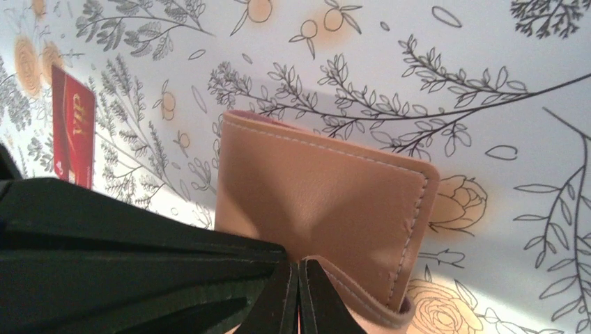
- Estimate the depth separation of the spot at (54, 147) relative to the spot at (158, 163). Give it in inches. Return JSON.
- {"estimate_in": 2.5}
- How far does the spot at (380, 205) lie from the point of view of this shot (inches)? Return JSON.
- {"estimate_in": 3.4}
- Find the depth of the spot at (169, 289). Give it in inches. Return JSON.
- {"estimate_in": 2.9}
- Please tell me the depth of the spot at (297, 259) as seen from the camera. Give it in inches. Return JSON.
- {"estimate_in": 4.0}
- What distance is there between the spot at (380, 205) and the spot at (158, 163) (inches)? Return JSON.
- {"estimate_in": 4.8}
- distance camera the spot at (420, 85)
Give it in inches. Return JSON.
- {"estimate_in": 3.4}
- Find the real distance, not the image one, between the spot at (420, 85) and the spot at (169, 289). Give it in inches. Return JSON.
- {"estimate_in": 3.4}
